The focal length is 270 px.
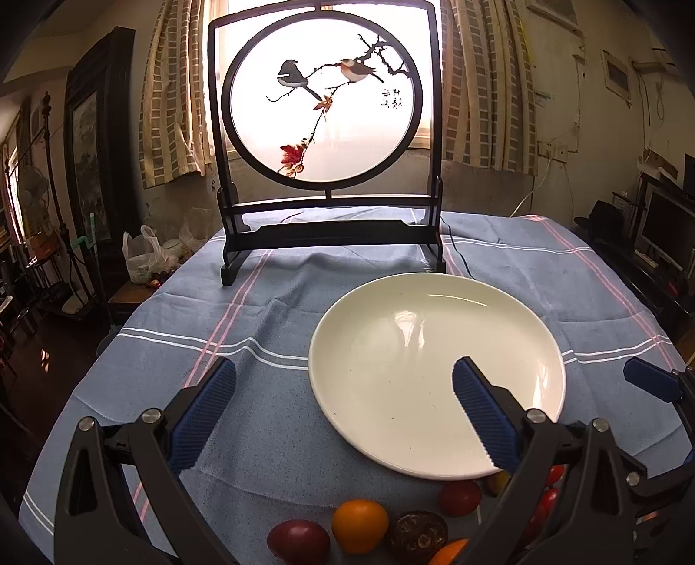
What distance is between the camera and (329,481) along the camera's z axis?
0.161 metres

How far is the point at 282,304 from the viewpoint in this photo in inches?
13.04

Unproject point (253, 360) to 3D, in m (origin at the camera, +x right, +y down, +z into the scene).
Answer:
(-0.092, 0.076, 0.255)

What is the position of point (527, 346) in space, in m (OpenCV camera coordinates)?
(0.202, 0.066, 0.238)

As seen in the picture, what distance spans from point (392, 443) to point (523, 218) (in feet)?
2.293

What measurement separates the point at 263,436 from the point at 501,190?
121.1 centimetres

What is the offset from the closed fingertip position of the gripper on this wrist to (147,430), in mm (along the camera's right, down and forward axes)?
(-57, 7, -77)

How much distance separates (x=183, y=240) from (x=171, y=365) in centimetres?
103.2

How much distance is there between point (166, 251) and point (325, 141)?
1006 millimetres

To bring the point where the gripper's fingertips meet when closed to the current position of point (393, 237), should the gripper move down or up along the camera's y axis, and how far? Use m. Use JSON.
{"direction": "up", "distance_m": 0.115}

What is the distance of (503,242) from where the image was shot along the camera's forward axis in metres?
0.493

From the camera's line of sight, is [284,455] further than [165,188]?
No

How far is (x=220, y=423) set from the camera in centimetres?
19.3

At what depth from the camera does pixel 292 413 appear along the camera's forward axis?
0.214m

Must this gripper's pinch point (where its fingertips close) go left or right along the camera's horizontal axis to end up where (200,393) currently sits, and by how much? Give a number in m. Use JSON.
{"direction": "left", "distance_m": 0.049}

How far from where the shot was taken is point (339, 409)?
0.195 metres

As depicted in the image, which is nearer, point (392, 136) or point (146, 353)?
point (146, 353)

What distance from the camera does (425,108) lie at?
334 millimetres

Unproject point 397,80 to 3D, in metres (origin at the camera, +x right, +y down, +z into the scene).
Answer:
(0.081, -0.306, 0.306)

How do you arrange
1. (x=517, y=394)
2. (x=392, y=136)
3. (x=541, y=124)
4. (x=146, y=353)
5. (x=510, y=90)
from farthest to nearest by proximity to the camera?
(x=541, y=124) → (x=510, y=90) → (x=392, y=136) → (x=146, y=353) → (x=517, y=394)

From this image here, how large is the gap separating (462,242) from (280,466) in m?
0.485

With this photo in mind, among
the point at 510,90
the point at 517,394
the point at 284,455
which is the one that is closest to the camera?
the point at 284,455

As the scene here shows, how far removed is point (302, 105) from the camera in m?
0.320

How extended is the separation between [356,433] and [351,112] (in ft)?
1.295

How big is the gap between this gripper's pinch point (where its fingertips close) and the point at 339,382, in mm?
111

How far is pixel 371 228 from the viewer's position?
0.429 meters

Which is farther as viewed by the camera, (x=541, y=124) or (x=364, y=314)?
(x=541, y=124)
